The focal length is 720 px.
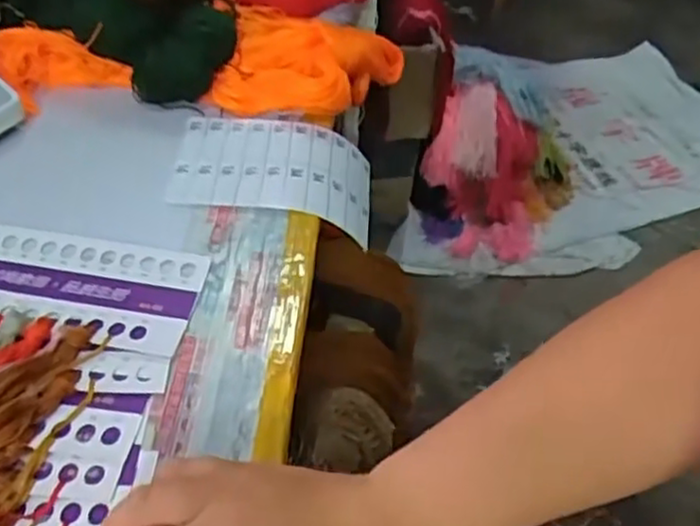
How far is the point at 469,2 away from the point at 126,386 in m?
1.71

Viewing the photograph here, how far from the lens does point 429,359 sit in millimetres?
1180

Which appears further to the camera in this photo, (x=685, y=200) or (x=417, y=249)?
(x=685, y=200)

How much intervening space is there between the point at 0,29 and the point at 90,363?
321 millimetres

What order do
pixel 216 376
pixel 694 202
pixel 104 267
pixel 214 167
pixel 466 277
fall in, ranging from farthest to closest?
pixel 694 202, pixel 466 277, pixel 214 167, pixel 104 267, pixel 216 376

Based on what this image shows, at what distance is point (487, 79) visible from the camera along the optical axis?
130.9cm

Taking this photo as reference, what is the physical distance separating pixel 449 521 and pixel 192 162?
33.8cm

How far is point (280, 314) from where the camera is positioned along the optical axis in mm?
451

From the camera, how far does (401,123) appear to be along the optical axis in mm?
1120

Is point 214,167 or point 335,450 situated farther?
point 335,450

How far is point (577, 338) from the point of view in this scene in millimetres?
353

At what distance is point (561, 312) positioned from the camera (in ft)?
4.04

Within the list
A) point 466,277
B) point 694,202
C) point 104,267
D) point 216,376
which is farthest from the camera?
point 694,202

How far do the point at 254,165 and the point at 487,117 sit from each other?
34.24 inches

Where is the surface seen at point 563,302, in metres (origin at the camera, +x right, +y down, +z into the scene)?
(0.371, 0.068, 1.251)

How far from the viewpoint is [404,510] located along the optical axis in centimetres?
31.2

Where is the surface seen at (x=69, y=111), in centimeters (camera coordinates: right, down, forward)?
(-22.4, -12.1, 57.4)

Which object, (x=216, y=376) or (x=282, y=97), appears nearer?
(x=216, y=376)

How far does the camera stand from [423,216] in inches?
53.26

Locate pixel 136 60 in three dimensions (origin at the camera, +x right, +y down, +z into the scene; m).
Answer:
(-0.169, -0.161, 0.569)

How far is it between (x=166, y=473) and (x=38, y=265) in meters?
0.20

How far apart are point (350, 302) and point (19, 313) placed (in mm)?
433

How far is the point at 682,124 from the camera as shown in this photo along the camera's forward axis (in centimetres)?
161.7
